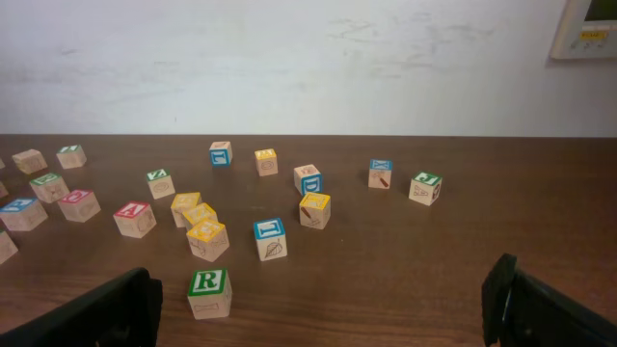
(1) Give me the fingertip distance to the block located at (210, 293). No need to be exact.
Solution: Approx. 203 millimeters.
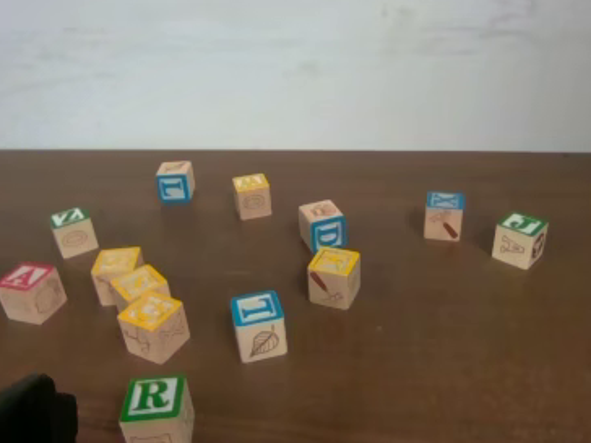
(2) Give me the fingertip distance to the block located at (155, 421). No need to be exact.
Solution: Approx. 203 millimeters.
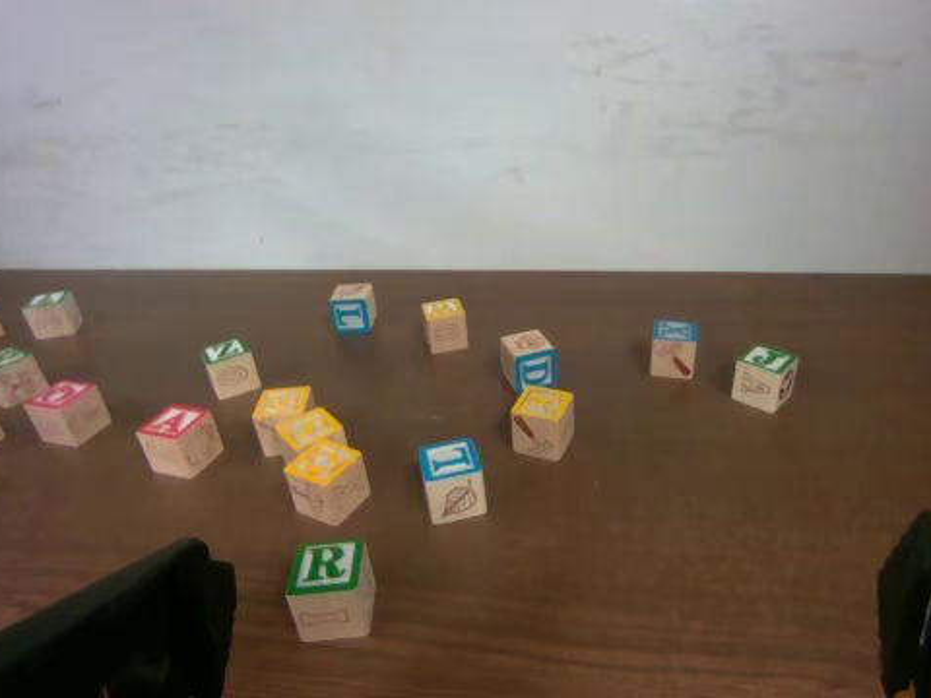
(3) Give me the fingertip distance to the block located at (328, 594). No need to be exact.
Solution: Approx. 203 millimeters.
